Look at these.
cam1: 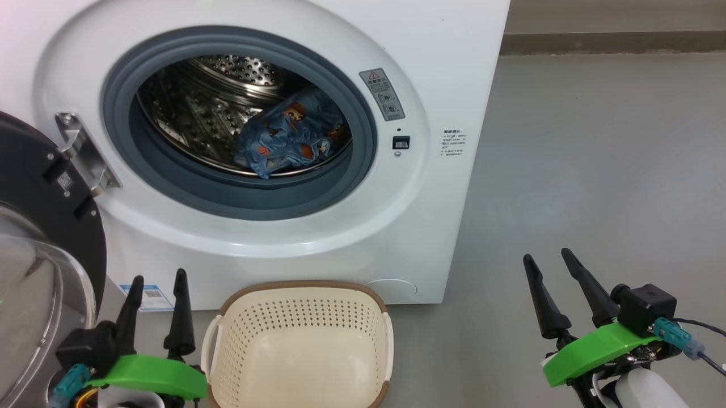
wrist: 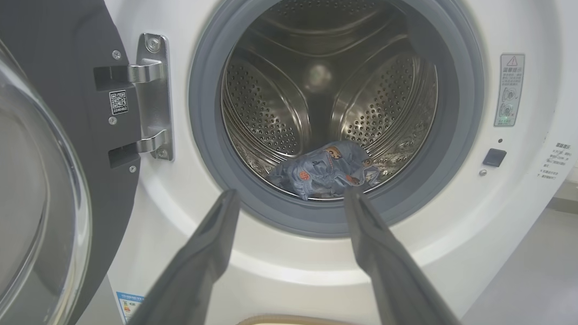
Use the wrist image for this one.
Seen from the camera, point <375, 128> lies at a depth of 56.6 cm.
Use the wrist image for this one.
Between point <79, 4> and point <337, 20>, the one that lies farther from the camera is point <337, 20>.
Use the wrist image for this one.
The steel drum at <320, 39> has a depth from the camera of 48.6 cm.
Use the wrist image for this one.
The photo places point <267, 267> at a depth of 38.8 cm.
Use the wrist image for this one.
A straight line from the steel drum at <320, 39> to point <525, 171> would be 38.2 cm long.
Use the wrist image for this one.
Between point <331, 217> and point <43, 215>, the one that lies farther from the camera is point <331, 217>.
